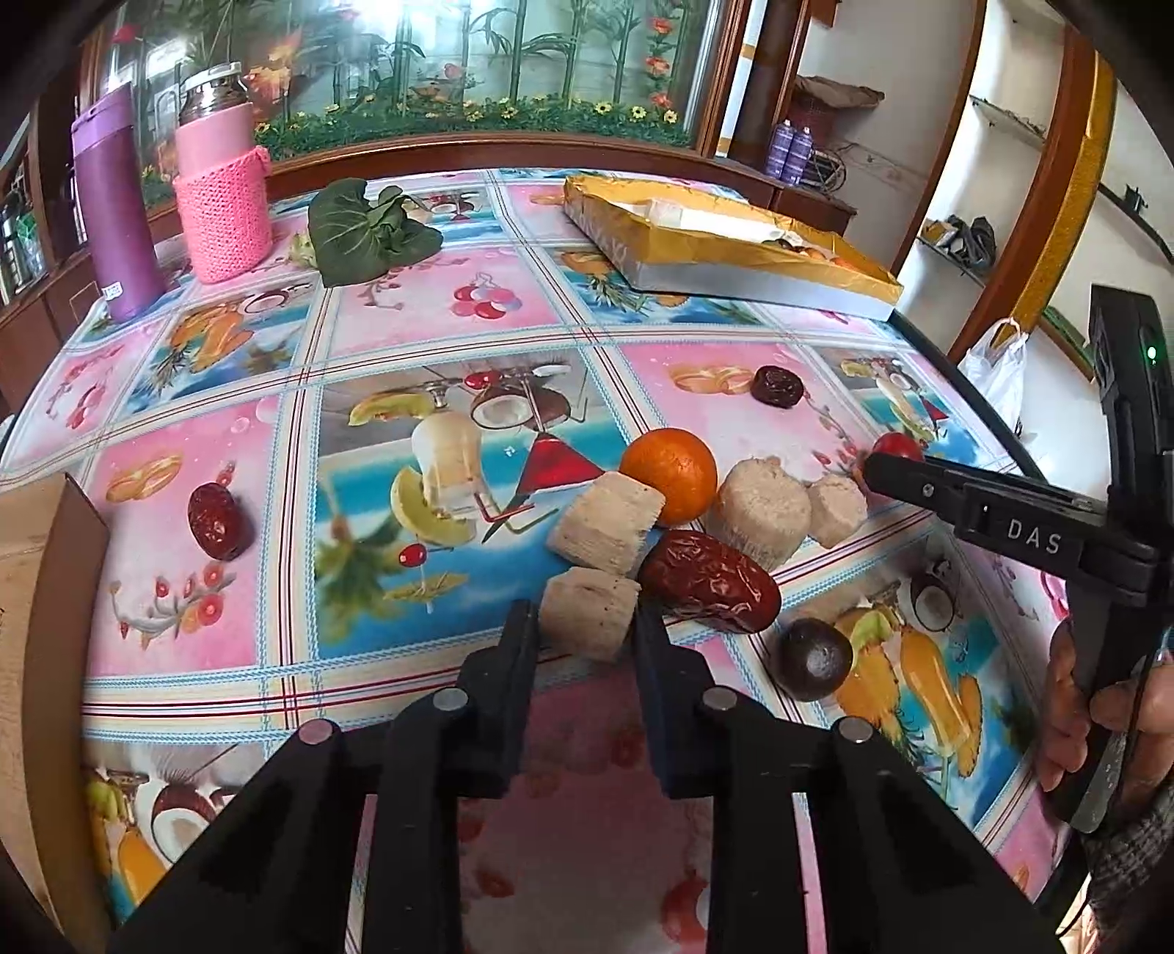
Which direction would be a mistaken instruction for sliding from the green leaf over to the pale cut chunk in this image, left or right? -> left
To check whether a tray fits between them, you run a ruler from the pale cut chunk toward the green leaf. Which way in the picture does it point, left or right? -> left
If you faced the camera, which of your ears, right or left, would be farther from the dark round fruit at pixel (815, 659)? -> right
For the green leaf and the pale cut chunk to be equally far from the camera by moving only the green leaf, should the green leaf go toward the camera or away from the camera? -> toward the camera
